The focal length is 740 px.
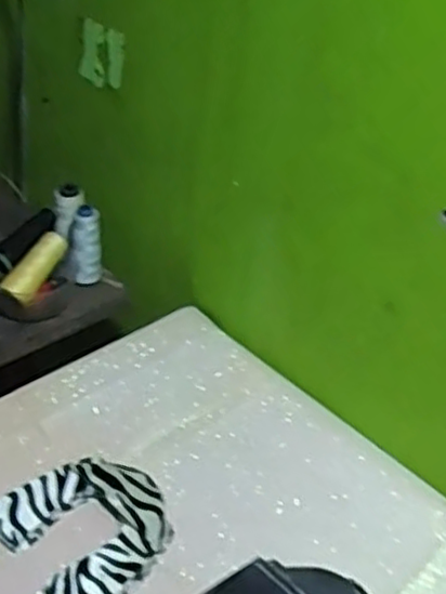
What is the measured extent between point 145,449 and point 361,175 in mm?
370

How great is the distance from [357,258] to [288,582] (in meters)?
0.322

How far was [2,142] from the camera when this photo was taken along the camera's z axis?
50.49 inches

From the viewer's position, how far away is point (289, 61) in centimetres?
77.6

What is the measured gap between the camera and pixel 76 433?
2.678ft

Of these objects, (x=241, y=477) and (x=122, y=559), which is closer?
(x=122, y=559)

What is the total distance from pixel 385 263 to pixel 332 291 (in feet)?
0.272

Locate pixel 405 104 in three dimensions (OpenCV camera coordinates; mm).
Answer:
(163, -174, 675)

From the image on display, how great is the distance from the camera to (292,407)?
898 mm

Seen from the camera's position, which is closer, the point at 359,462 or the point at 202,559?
the point at 202,559

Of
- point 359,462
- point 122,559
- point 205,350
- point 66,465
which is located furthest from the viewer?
point 205,350

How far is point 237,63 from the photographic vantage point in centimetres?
83.5

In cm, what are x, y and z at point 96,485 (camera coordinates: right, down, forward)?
(-12.6, 18.6, 74.0)

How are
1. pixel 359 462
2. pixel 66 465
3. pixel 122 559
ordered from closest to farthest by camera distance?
pixel 122 559 < pixel 66 465 < pixel 359 462

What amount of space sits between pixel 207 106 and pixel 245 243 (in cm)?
17.9

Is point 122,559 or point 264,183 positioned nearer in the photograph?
point 122,559

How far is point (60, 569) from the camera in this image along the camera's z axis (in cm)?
66.7

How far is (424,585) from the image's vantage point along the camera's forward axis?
71.6 cm

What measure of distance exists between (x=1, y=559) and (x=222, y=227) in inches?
19.04

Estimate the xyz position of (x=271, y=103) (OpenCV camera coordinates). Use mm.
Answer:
(53, -217, 825)

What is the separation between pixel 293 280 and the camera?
2.838ft

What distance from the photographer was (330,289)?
815 millimetres

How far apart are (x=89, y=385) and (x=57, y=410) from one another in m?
0.057
